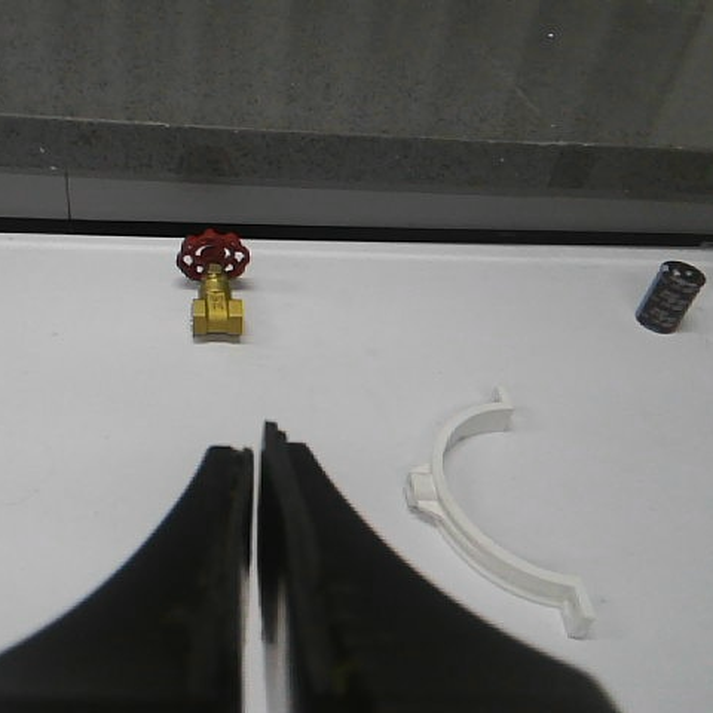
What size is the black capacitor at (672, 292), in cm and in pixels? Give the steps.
True span ≈ 5.2 cm
Opposite edges: (652, 330), (687, 265)
Apparent span = sqrt((687 - 652)^2 + (330 - 265)^2) = 74 px
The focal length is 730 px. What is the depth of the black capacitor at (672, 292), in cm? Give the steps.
Depth = focal length * true span / apparent span = 730 * 5.2 / 74 = 51.3 cm
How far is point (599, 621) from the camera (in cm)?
35.7
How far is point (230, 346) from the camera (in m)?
0.488
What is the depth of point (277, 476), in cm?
10.8
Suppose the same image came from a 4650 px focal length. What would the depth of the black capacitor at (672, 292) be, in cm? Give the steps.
Depth = focal length * true span / apparent span = 4650 * 5.2 / 74 = 326.8 cm
